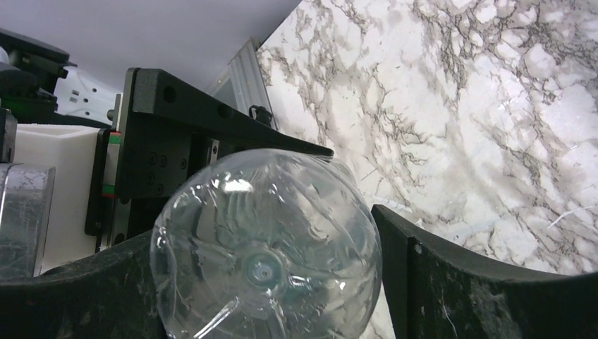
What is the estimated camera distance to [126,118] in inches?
5.38

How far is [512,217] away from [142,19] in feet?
2.28

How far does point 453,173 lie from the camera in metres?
0.36

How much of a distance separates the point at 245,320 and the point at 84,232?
0.303ft

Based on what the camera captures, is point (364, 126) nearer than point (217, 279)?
No

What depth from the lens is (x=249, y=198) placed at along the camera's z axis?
0.10 m

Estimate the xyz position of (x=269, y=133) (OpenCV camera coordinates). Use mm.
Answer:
(-19, -23, 182)

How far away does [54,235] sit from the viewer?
4.62 inches

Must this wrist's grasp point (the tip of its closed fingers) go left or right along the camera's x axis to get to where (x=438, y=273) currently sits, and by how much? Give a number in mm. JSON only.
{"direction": "right", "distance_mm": 42}

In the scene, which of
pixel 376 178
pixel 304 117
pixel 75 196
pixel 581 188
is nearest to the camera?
pixel 75 196

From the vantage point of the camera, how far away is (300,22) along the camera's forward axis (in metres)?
0.60

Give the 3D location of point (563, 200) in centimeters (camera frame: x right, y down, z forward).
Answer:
(25.0, 2.7, 28.8)

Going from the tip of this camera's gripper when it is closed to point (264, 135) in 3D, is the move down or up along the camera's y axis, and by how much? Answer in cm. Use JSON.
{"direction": "up", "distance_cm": 4.0}

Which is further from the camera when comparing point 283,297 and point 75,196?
point 75,196

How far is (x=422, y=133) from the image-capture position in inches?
15.49

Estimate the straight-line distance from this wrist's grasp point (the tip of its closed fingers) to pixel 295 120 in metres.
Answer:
0.43

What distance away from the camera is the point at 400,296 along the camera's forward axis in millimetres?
109

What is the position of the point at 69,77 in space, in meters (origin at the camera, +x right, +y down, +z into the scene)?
(-0.310, -0.126, 0.404)

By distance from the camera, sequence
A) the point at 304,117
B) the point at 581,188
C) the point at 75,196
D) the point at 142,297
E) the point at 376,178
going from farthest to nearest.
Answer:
the point at 304,117 → the point at 376,178 → the point at 581,188 → the point at 75,196 → the point at 142,297

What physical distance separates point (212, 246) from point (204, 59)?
28.29 inches

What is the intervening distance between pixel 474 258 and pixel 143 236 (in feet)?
0.34

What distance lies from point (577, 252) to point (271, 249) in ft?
1.06

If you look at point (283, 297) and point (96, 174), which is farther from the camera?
point (96, 174)

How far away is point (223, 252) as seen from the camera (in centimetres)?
9.2

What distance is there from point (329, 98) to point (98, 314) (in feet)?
1.57

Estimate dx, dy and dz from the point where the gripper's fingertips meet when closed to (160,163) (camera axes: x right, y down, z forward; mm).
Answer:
(-67, -23, 11)

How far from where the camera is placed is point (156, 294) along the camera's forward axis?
97mm
